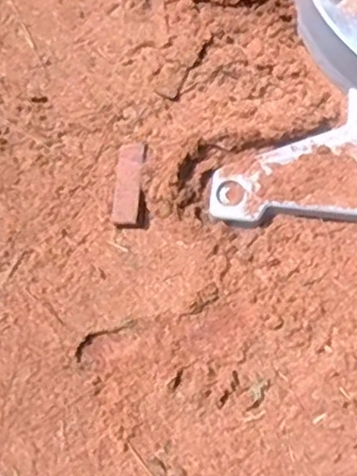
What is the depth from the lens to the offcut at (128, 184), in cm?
51.5
